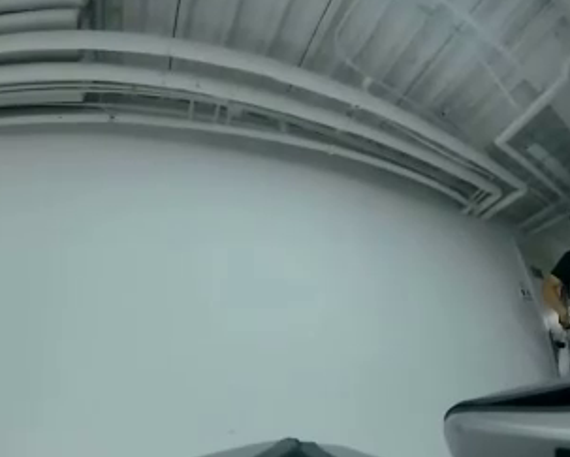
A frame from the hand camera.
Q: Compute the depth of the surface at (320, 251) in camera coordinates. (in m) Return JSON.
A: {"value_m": 1.44}
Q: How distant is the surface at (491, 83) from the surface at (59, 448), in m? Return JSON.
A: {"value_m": 2.93}
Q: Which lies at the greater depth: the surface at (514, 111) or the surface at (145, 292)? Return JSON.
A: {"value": "surface at (514, 111)"}
